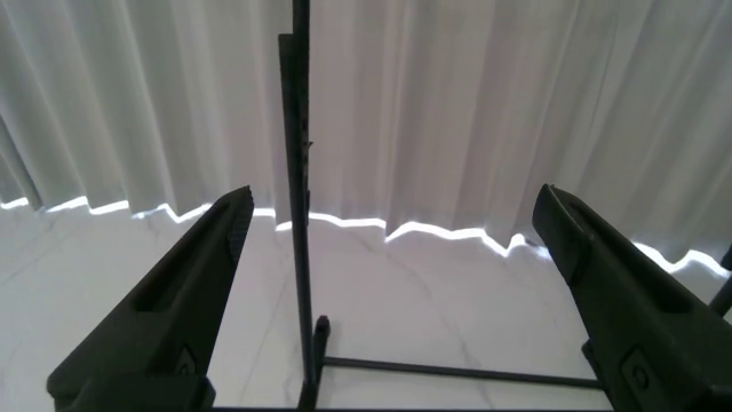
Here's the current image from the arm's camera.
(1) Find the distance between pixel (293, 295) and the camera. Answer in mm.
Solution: 1117 millimeters
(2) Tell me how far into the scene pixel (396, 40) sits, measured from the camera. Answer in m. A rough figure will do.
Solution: 1.07 meters
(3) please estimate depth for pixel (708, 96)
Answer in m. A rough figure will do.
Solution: 1.09 meters
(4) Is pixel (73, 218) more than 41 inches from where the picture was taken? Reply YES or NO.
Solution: YES
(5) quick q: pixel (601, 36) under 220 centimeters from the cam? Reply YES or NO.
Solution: YES
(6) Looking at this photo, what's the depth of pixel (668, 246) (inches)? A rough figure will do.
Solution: 53 inches
